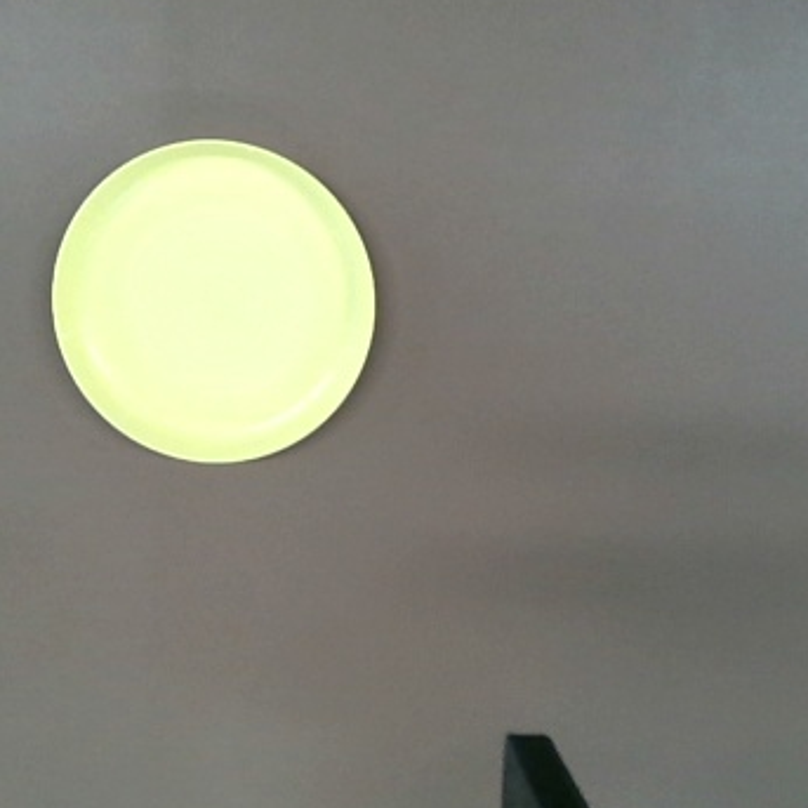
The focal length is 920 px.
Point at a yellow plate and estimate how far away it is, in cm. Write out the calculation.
Position in the image: (213, 274)
Edge pixels: (53, 300), (373, 300)
Size in pixels = 373 − 53 = 320 px
Actual size ≈ 18.4 cm
Distance = focal length × actual size ÷ size in pixels = 920 × 18.4 ÷ 320 = 52.9 cm
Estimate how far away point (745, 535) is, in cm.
55.1
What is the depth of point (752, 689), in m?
0.568
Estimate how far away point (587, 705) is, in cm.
57.1
